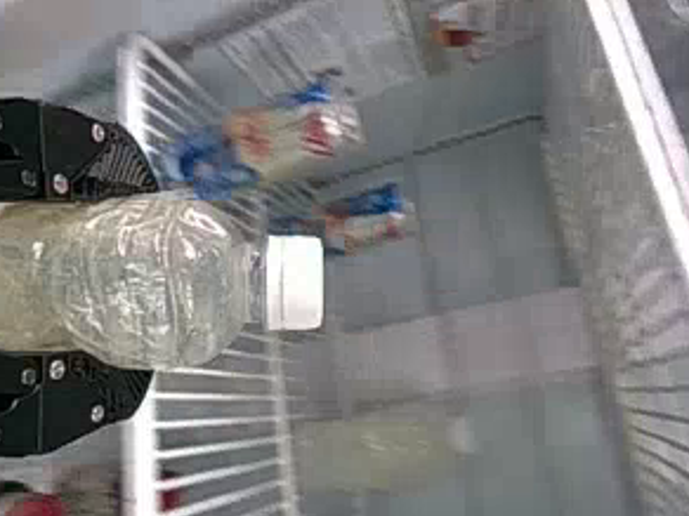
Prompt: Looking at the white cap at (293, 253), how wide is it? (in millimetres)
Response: roughly 17 mm

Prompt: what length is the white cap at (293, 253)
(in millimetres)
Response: Around 29 mm, longest side.

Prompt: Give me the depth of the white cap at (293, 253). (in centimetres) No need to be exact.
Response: Around 16 cm.

